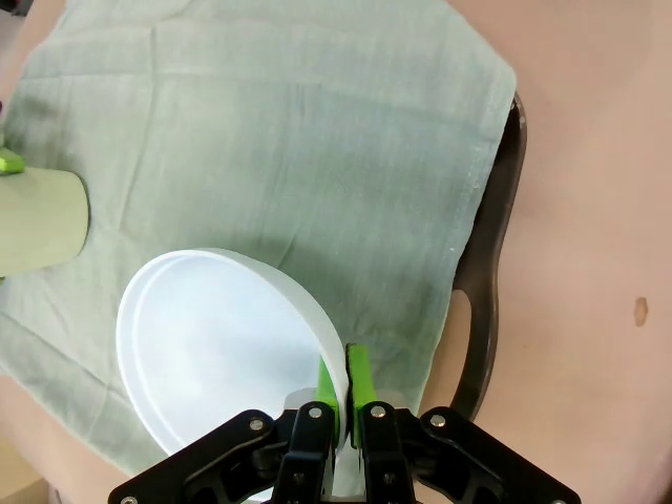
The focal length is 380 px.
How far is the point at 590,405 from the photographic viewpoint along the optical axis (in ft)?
0.556

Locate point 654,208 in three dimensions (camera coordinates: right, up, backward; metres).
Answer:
(0.170, 0.029, -0.156)

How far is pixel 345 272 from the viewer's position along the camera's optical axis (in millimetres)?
192

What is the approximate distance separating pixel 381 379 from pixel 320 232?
3.23 inches

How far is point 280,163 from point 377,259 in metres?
0.072

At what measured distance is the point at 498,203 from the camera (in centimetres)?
15.5

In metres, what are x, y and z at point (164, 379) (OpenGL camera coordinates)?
(-0.089, -0.060, -0.172)

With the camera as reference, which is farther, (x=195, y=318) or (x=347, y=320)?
(x=347, y=320)

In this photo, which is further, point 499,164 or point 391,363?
point 391,363

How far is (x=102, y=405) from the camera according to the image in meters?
0.235

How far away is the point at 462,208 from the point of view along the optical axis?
0.174 metres

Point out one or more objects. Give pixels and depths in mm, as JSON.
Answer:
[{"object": "dark tray", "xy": [494, 273], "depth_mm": 153}, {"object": "light blue bowl", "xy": [226, 352], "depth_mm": 169}, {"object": "green mat", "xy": [315, 137], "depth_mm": 191}]

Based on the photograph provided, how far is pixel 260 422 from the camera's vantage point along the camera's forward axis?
10.0cm

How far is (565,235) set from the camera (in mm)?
170

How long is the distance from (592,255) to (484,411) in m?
0.100

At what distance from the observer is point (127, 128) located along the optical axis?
21.8 cm

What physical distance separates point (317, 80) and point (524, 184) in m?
0.120
